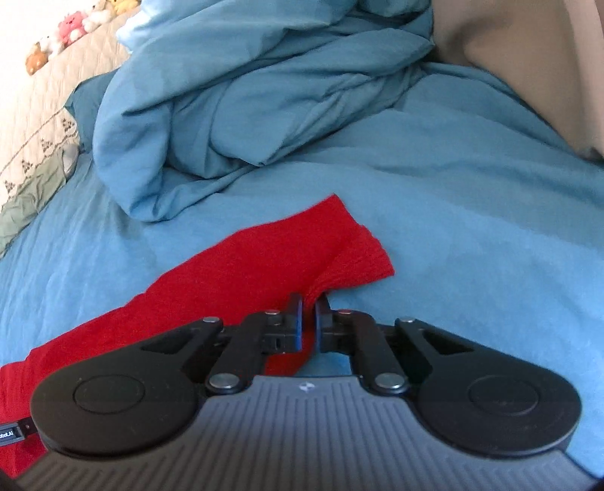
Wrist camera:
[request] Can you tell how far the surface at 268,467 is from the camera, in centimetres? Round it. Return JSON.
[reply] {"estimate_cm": 4}
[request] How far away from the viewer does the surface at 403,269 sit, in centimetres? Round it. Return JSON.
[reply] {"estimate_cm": 15}
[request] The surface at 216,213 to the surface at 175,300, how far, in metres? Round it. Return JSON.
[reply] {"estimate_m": 0.10}
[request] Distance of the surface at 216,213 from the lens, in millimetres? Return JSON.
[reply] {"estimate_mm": 231}
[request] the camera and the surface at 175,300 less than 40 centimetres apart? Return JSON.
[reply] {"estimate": true}
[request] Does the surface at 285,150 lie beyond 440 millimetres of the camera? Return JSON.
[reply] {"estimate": false}
